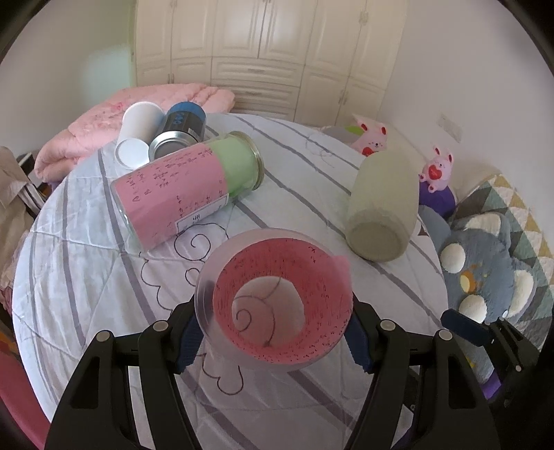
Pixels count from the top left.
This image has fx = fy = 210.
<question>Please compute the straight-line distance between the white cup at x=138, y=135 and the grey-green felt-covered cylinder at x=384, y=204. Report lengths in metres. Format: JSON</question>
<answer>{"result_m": 0.278}</answer>
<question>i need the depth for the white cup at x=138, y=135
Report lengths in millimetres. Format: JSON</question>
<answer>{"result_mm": 207}</answer>
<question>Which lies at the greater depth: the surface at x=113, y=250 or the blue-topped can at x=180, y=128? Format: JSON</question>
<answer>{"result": "blue-topped can at x=180, y=128"}</answer>
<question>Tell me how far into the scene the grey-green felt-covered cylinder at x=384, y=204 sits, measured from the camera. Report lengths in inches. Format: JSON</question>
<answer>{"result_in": 6.3}</answer>
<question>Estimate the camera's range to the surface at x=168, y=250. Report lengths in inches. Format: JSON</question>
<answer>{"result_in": 6.6}</answer>
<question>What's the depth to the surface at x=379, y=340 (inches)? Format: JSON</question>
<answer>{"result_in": 2.7}</answer>
